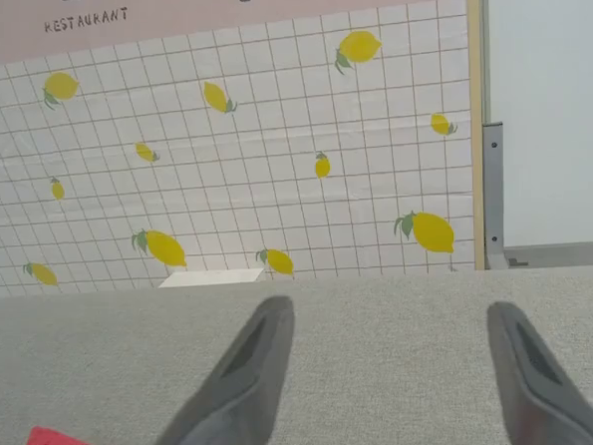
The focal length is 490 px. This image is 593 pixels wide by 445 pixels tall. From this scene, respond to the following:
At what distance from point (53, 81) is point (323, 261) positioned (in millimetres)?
638

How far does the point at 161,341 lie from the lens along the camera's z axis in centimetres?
43.8

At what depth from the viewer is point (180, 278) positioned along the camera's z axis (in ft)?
3.692

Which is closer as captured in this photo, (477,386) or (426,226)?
(477,386)

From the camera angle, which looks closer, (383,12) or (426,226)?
(383,12)

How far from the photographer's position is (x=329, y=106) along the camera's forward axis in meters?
0.924

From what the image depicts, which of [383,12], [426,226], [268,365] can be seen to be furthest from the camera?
[426,226]

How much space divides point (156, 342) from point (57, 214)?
2.824 feet

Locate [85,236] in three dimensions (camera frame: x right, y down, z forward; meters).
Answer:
(-0.471, 0.037, 1.189)

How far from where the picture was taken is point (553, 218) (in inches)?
41.40

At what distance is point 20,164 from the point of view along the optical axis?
115.6cm

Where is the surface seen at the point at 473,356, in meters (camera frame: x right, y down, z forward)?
(0.127, 0.096, 0.331)

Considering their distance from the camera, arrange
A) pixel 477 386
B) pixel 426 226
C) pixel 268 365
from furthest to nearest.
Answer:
1. pixel 426 226
2. pixel 477 386
3. pixel 268 365

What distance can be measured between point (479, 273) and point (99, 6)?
861 millimetres

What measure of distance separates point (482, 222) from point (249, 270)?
1.664 feet

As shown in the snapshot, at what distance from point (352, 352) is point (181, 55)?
30.15 inches

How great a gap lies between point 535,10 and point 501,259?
1.687 feet

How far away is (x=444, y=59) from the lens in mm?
838

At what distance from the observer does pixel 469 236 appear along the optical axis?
93.4 centimetres

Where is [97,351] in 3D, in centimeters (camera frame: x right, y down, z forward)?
(-17.0, 11.3, 44.4)

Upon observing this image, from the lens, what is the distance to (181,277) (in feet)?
3.682

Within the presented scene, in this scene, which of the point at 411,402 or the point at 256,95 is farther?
the point at 256,95

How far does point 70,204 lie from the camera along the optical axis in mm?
1164
